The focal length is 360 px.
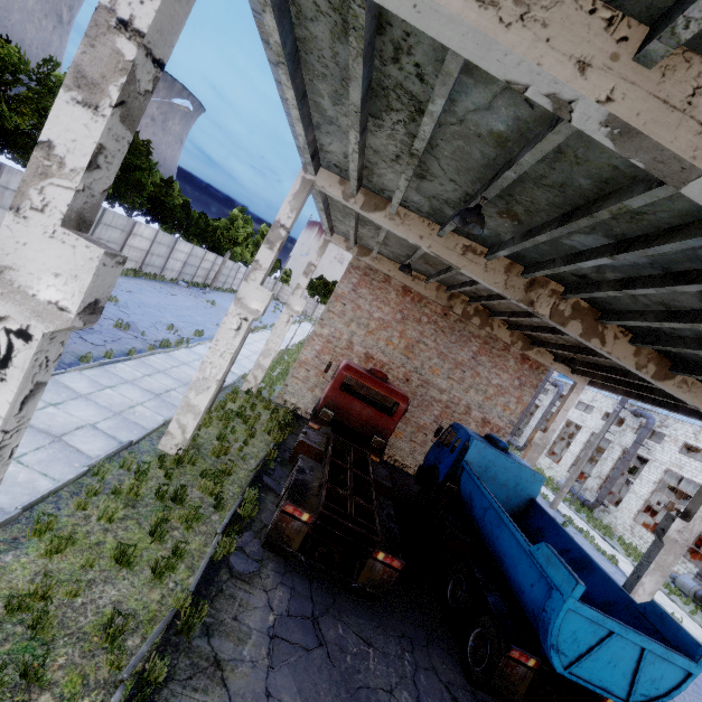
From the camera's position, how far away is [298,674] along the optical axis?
5.62m

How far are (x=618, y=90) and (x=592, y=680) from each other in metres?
8.84

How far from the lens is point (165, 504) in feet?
24.5

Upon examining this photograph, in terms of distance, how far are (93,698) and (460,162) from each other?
853 centimetres

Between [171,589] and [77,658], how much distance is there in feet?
4.95

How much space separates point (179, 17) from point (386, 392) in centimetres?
1128

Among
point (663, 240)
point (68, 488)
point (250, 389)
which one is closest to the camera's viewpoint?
point (663, 240)

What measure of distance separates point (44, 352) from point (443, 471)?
11.9 metres

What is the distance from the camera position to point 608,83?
2631 millimetres

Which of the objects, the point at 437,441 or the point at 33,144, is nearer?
the point at 437,441

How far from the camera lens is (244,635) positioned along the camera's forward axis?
5.79 m

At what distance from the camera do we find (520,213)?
626 centimetres

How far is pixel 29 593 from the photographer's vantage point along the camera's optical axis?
14.8ft

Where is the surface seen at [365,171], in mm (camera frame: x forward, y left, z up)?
(7571, -308, 3772)

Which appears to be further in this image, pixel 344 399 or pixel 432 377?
pixel 432 377

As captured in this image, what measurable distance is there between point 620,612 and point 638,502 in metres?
29.5

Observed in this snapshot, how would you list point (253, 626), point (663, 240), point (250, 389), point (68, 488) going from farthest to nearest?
point (250, 389), point (68, 488), point (253, 626), point (663, 240)

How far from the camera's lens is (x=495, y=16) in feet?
8.47

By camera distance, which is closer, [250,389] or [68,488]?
[68,488]

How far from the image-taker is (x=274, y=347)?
15.9 metres

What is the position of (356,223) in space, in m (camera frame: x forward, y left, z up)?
(11.49, -0.18, 4.08)

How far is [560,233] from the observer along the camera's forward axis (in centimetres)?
565

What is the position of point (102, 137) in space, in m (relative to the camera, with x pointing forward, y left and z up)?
(2.69, 1.85, 1.59)
